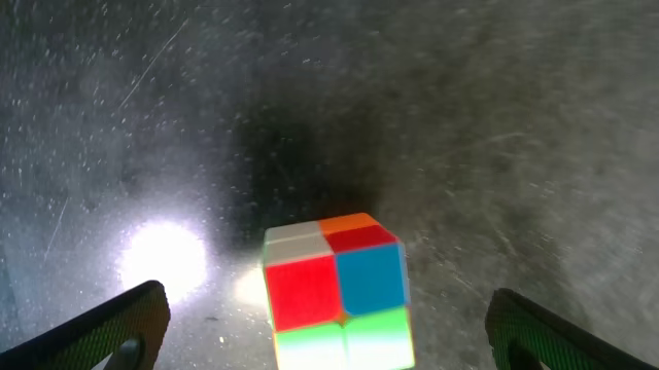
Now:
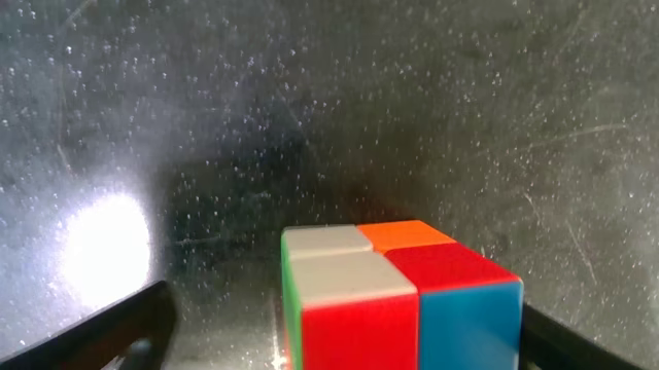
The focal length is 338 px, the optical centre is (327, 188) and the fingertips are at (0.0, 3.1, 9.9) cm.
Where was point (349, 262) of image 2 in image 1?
[302, 242]
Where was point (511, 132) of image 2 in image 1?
[429, 146]
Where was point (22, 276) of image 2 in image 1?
[101, 266]
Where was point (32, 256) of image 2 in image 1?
[107, 253]
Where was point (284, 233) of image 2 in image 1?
[268, 229]
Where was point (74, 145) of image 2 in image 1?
[129, 179]
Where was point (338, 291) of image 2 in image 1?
[289, 255]
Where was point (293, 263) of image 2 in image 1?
[270, 245]
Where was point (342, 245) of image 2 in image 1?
[303, 232]
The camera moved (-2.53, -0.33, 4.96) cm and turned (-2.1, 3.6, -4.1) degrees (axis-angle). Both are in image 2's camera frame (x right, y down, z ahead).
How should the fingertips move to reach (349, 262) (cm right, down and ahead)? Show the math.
Match in image 1: (302, 242)
Lens distortion: small
With the camera's turn undone = (302, 242) rotated by (2.1, -3.6, 4.1) degrees = (277, 227)
Parallax in x = 277 - 349 = -72 px
Pixels from centre = 277 - 327 = -50 px
Depth = (focal length * move right - pixels from centre * move ahead) / parallax = (338 * (-2.53) - (-50) * 4.96) / (-72) = (-855.14 - (-248)) / (-72) = -607.14 / (-72) = 8.4 cm
Right of the camera = (x - centre x) * depth / focal length = (349 - 327) * 8.4 / 338 = 0.5 cm
Down from the camera = (y - centre y) * depth / focal length = (262 - 188) * 8.4 / 338 = 1.8 cm
From the fingertips = (right, down, depth) - fingertips = (0.5, 1.8, 8.4) - (0.0, 3.1, 9.9) = (0.5, -1.3, -1.5) cm
Between the fingers? maybe
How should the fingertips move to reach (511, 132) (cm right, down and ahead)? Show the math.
Match in image 1: (429, 146)
Lens distortion: small
With the camera's turn undone = (429, 146) rotated by (2.1, -3.6, 4.1) degrees = (410, 141)
Parallax in x = 410 - 511 = -101 px
Pixels from centre = 410 - 327 = 83 px
Depth = (focal length * move right - pixels from centre * move ahead) / parallax = (338 * (-2.53) - 83 * 4.96) / (-101) = (-855.14 - 411.68) / (-101) = -1266.82 / (-101) = 12.5 cm
Right of the camera = (x - centre x) * depth / focal length = (511 - 327) * 12.5 / 338 = 6.8 cm
Down from the camera = (y - centre y) * depth / focal length = (132 - 188) * 12.5 / 338 = -2.1 cm
From the fingertips = (right, down, depth) - fingertips = (6.8, -2.1, 12.5) - (0.0, 3.1, 9.9) = (6.8, -5.2, 2.6) cm
Between the fingers? no
